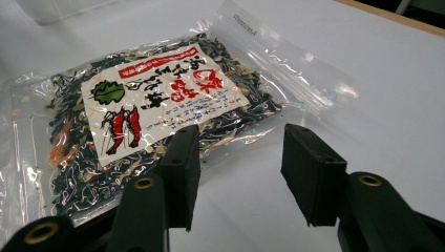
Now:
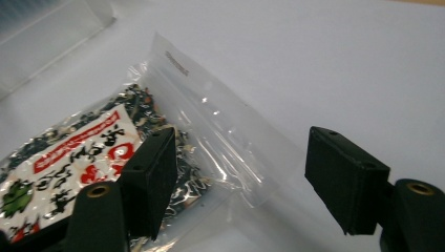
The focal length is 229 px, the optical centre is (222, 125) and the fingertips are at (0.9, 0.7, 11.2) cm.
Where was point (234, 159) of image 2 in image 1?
[302, 92]
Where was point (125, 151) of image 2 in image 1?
[208, 74]
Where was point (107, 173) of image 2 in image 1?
[194, 88]
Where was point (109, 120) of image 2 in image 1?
[188, 52]
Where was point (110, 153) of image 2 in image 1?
[195, 74]
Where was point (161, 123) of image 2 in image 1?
[235, 63]
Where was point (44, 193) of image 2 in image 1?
[136, 92]
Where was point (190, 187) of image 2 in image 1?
[268, 105]
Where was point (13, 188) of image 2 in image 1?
[100, 85]
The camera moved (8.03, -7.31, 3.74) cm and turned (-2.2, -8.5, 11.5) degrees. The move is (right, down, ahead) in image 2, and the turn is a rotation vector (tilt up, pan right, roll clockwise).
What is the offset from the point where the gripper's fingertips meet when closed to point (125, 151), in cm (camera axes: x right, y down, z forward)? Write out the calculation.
Same point in image 1: (208, 74)
Lens distortion: small
Corrected for the turn = (208, 74) rotated by (2.2, 8.5, -11.5) degrees = (231, 65)
Shift in x = 231 - 125 = 106 px
Pixels from centre = 231 - 222 = 9 px
Depth = (focal length * move right - pixels from centre * move ahead) / shift = (229 * 8.03 - 9 * 3.74) / 106 = (1838.87 - 33.66) / 106 = 1805.21 / 106 = 17.0 cm
Right of the camera = (x - centre x) * depth / focal length = (125 - 222) * 17.0 / 229 = -7.2 cm
Down from the camera = (y - centre y) * depth / focal length = (151 - 125) * 17.0 / 229 = 1.9 cm
From the fingertips = (right, down, depth) - fingertips = (-7.2, 1.9, 17.0) - (0.9, 0.7, 11.2) = (-8.1, 1.2, 5.8) cm
Between the fingers? no
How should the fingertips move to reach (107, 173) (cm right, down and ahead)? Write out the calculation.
Same point in image 1: (194, 88)
Lens distortion: small
Corrected for the turn = (194, 88) rotated by (2.2, 8.5, -11.5) degrees = (220, 82)
Shift in x = 220 - 107 = 113 px
Pixels from centre = 220 - 222 = -2 px
Depth = (focal length * move right - pixels from centre * move ahead) / shift = (229 * 8.03 - (-2) * 3.74) / 113 = (1838.87 - (-7.48)) / 113 = 1846.35 / 113 = 16.3 cm
Right of the camera = (x - centre x) * depth / focal length = (107 - 222) * 16.3 / 229 = -8.2 cm
Down from the camera = (y - centre y) * depth / focal length = (173 - 125) * 16.3 / 229 = 3.4 cm
From the fingertips = (right, down, depth) - fingertips = (-8.2, 3.4, 16.3) - (0.9, 0.7, 11.2) = (-9.1, 2.7, 5.1) cm
Between the fingers? no
